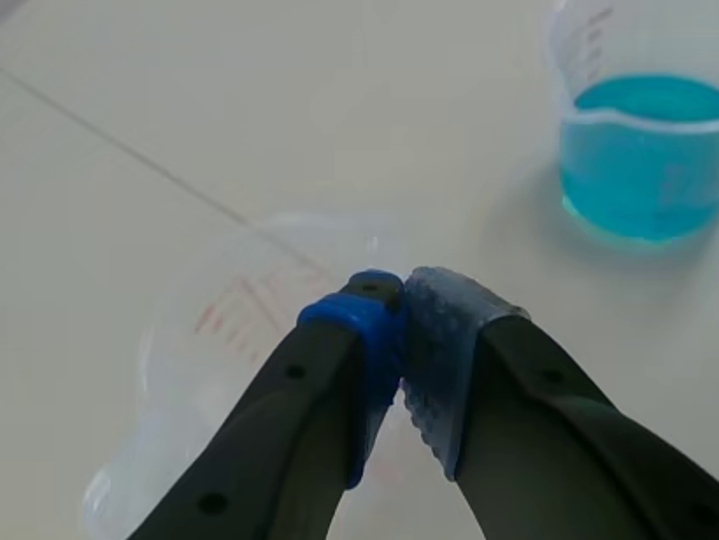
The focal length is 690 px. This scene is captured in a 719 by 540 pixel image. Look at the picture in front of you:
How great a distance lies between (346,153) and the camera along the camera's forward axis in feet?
1.19

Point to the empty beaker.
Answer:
(234,304)

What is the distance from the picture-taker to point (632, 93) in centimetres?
32.0

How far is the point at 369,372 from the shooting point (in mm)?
98

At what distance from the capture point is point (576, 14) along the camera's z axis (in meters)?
0.28

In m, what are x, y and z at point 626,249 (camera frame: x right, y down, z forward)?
(0.117, -0.009, 0.304)

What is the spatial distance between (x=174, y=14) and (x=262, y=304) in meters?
0.23

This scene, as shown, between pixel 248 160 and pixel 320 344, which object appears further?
pixel 248 160

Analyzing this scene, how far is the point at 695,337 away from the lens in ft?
0.92

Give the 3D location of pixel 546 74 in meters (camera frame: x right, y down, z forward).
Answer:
(0.098, -0.103, 0.365)

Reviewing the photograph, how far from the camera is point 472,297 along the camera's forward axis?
0.10 metres

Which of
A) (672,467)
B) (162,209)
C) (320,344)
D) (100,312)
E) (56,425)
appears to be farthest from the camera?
(162,209)

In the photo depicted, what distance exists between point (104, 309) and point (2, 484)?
92 mm

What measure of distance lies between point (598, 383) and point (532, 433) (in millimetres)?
216

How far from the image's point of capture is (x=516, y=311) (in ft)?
0.32

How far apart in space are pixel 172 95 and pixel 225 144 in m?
0.06

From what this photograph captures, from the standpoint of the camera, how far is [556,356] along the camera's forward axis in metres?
0.09

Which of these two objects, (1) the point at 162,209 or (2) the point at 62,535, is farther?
(1) the point at 162,209
